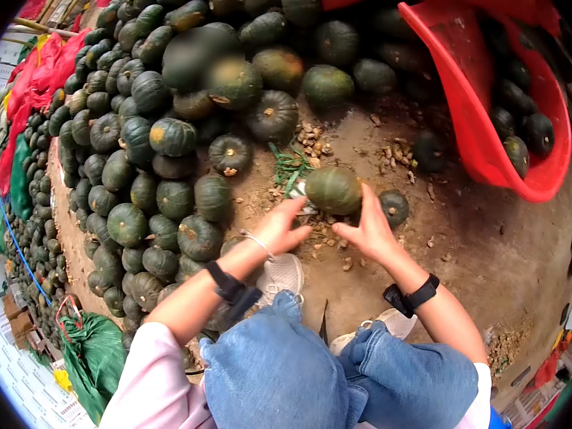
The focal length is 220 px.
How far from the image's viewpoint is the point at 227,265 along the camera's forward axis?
0.316 metres

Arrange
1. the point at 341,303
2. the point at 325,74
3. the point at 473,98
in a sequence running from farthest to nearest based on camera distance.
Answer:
1. the point at 341,303
2. the point at 325,74
3. the point at 473,98

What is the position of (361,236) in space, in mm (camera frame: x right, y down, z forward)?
(121, 36, 338)

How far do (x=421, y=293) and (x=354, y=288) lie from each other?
250 mm

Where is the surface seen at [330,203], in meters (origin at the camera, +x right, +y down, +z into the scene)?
(0.081, -0.020, 0.394)

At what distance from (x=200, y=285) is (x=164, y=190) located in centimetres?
28.7

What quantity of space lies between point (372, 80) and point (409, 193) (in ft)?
0.856

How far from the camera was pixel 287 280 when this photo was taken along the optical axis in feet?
1.560

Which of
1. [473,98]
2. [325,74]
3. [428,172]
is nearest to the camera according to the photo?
[473,98]

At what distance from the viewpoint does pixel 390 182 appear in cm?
45.1

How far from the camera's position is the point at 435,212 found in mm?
436

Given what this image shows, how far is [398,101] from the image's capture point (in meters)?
0.415

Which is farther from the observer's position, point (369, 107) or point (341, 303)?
point (341, 303)

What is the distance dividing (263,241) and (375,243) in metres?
0.176

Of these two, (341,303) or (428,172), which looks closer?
(428,172)

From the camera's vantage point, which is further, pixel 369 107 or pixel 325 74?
pixel 369 107

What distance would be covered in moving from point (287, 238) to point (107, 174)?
469 mm

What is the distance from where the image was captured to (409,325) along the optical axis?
446 millimetres

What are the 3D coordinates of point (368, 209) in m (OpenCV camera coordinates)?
(0.138, -0.008, 0.351)

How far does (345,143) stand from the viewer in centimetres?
45.9

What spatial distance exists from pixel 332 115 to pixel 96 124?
635 mm

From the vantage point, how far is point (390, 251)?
0.302 meters

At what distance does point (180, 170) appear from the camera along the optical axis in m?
0.446
